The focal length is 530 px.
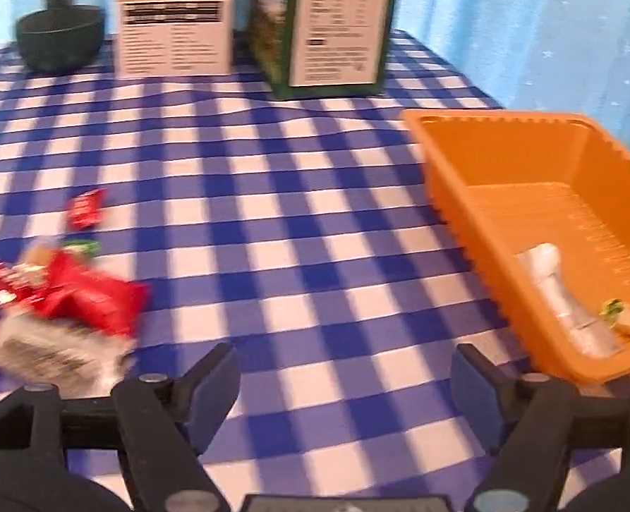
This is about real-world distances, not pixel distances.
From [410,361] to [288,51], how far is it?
34.2 centimetres

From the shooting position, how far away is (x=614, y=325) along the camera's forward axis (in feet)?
1.060

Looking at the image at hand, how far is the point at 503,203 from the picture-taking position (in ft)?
1.438

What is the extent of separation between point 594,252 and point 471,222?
164mm

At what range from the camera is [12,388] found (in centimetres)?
25.8

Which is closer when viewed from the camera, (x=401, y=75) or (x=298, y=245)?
(x=298, y=245)

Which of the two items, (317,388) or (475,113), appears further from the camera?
(475,113)

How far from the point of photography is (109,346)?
0.268m

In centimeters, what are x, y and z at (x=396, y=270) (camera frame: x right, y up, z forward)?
(5.6, -1.0, 36.3)

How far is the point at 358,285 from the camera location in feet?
1.149

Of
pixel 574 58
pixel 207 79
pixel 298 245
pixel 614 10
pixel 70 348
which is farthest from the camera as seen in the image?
pixel 574 58

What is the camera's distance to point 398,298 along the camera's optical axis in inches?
13.56

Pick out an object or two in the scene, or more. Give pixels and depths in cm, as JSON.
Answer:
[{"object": "checked tablecloth", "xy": [291, 203], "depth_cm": 40.7}]

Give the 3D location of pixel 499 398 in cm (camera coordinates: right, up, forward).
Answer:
(3.6, -2.8, 9.7)

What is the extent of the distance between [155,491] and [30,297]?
10.36 inches

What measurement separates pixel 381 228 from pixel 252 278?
0.362 feet

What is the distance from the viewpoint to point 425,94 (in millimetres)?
588

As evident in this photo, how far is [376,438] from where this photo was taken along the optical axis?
0.266 m
